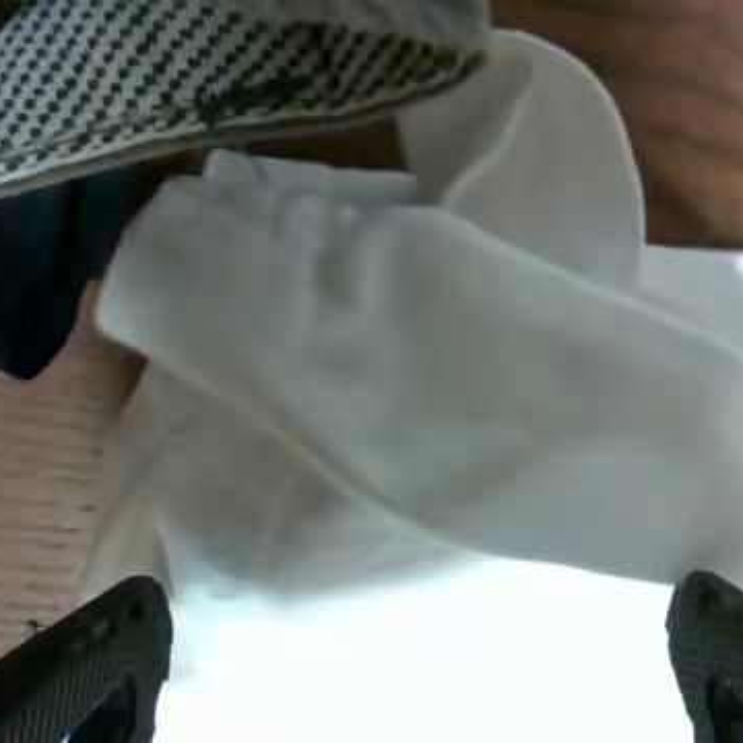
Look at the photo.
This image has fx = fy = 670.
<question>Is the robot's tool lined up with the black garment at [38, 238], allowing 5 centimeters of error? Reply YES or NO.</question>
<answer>NO</answer>
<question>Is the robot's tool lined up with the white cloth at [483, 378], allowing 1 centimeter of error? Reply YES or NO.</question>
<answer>NO</answer>
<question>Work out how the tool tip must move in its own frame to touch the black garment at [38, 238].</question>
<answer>left: 4.7 centimeters; up: 5.1 centimeters; forward: 1.1 centimeters</answer>
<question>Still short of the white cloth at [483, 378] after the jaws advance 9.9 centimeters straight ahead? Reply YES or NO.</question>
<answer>NO</answer>
